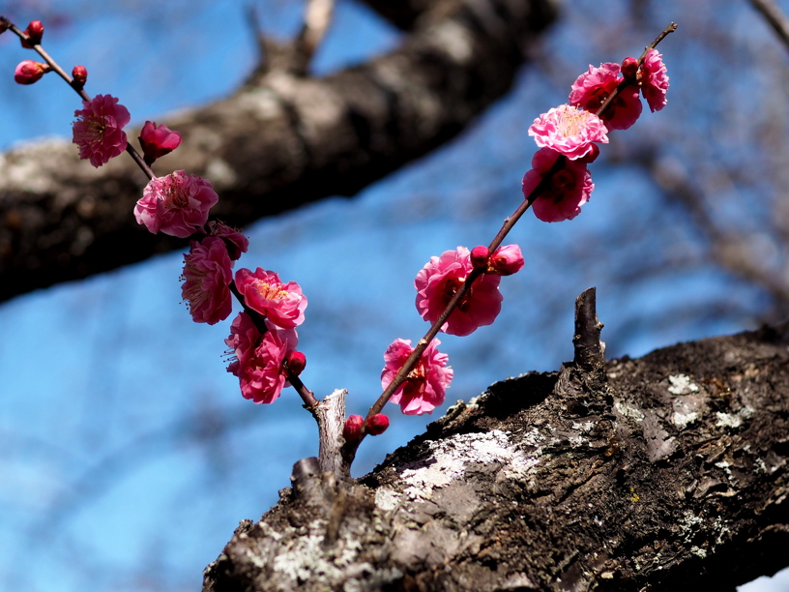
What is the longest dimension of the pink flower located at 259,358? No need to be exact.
About 3 cm
